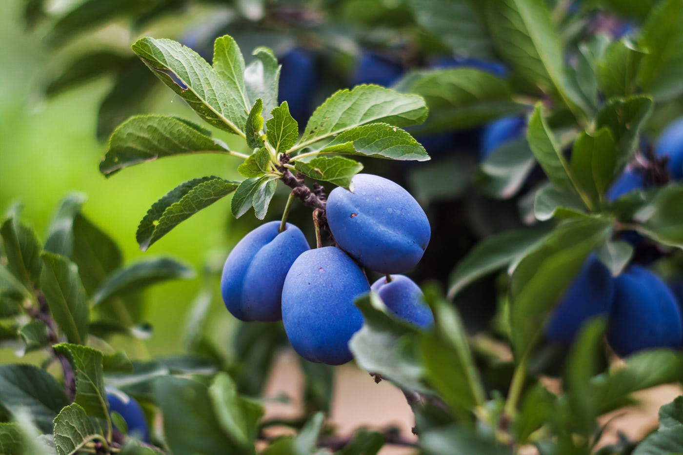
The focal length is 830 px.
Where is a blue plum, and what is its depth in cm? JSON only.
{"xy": [323, 304], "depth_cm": 30.7}
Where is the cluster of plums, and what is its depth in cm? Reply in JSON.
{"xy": [331, 270], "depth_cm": 31.2}
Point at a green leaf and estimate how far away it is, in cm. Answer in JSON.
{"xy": [550, 276], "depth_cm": 28.0}
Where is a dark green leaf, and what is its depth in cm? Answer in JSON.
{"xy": [155, 142], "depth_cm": 33.5}
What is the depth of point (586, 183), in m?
0.426
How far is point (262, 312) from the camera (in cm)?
33.3
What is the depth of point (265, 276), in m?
0.328
